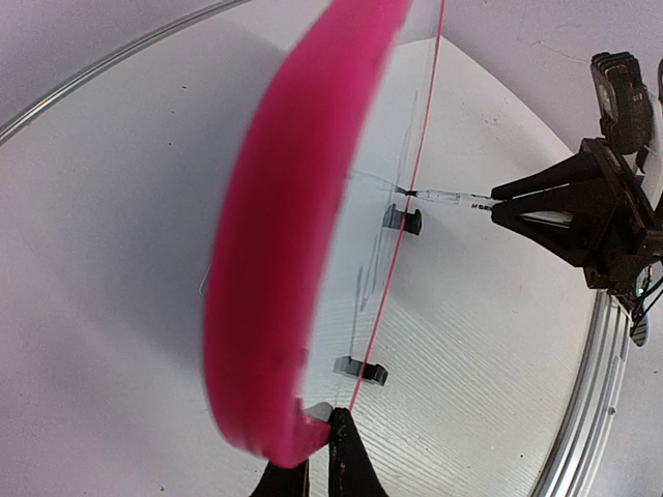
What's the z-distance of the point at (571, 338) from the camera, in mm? Roughly 375mm.
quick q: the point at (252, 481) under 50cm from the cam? yes
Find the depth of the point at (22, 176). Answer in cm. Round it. Approximately 27cm.
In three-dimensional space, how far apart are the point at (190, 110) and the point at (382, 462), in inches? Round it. About 16in apart.
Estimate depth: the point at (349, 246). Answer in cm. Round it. The depth is 32cm.
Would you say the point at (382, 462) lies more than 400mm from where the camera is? no
